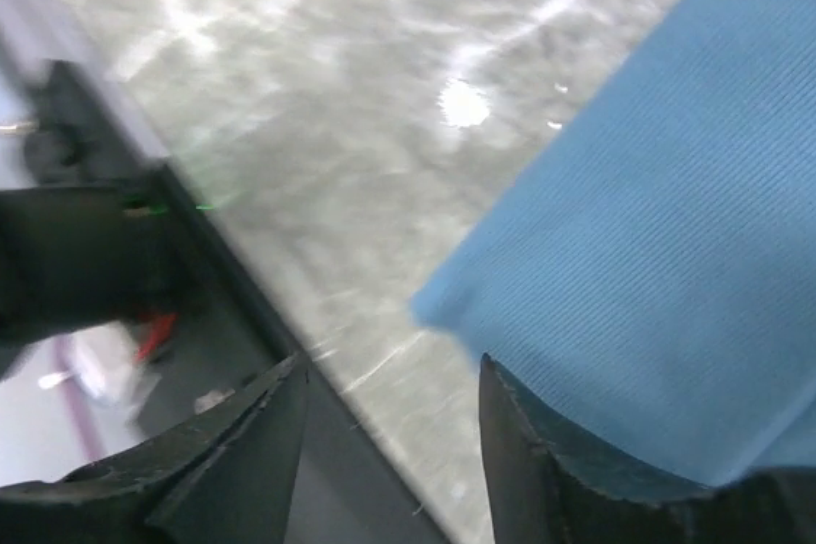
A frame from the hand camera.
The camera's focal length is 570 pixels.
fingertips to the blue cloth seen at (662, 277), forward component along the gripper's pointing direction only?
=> 0.5 inches.
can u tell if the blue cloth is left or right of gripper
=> Right.
